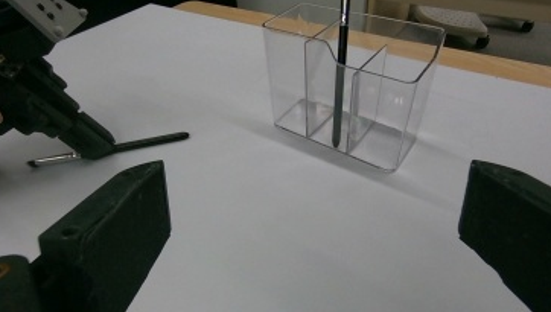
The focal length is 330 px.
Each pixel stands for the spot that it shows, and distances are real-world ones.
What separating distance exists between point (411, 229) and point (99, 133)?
0.28 metres

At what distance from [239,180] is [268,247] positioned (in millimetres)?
70

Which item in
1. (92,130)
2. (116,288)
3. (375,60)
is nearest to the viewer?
(116,288)

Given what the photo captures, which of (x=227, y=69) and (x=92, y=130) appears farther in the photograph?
(x=227, y=69)

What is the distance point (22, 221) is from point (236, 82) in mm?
246

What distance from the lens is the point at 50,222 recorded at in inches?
10.32

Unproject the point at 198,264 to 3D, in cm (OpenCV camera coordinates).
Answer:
(-5.2, 7.3, 22.5)

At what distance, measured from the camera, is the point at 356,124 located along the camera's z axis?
0.854 feet

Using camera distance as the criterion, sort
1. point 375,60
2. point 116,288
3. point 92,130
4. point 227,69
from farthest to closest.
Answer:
point 227,69 > point 92,130 > point 375,60 > point 116,288

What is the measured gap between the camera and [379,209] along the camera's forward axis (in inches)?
9.64

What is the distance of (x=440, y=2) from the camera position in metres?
1.28

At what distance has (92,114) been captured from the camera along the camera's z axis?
371 mm

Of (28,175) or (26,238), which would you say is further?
(28,175)

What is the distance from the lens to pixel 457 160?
0.28m

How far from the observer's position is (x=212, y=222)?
0.25 metres

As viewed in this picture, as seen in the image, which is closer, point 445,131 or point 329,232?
point 329,232

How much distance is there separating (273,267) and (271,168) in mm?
93

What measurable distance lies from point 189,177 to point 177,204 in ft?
0.10

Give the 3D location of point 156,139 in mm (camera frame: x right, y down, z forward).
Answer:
(-115, -16, 322)

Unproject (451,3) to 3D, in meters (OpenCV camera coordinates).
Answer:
(0.689, -0.596, 1.263)

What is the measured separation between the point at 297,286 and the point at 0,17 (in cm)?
25.6

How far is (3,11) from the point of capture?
21.5cm

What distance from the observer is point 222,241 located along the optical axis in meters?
0.24
